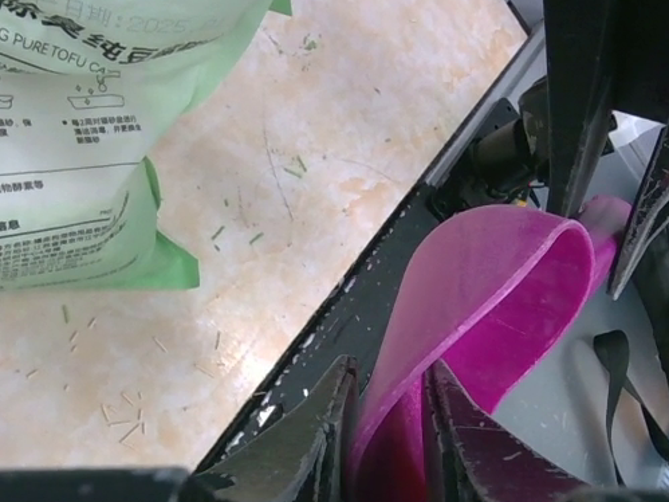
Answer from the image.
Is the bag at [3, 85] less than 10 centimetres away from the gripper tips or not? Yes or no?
no
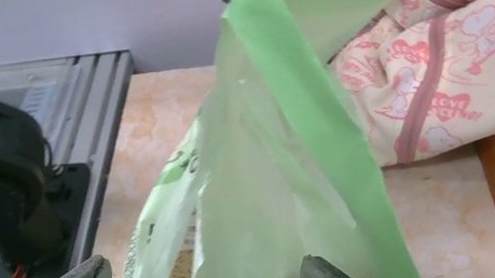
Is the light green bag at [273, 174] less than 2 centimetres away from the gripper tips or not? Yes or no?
no
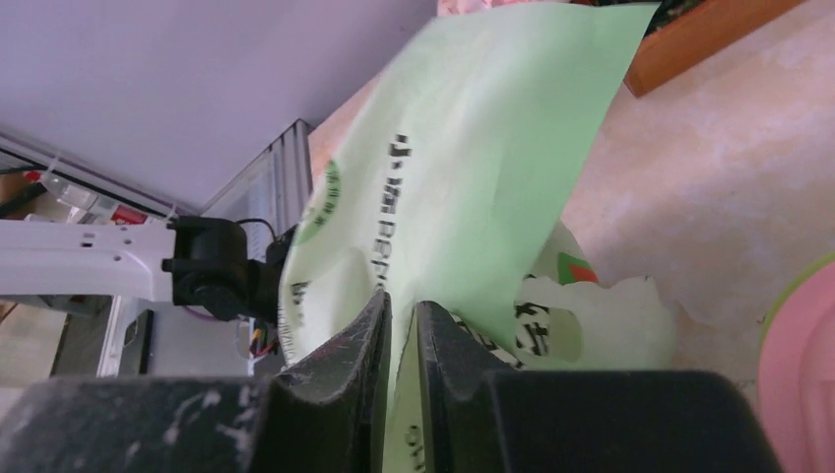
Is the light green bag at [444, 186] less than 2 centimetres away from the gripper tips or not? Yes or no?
no
